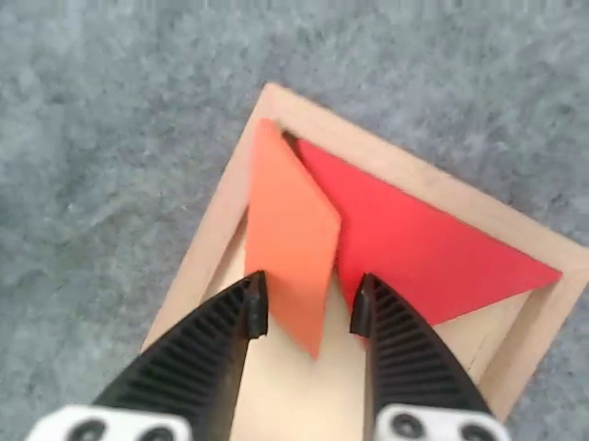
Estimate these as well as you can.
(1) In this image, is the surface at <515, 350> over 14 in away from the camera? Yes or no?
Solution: no
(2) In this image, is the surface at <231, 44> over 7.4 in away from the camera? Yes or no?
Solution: no
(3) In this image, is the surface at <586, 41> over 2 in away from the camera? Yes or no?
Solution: yes
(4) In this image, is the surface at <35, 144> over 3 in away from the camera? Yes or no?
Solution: yes
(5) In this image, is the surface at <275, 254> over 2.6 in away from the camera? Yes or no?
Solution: yes
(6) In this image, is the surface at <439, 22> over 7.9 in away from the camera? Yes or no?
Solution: no
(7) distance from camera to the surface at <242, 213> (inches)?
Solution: 5.0 in
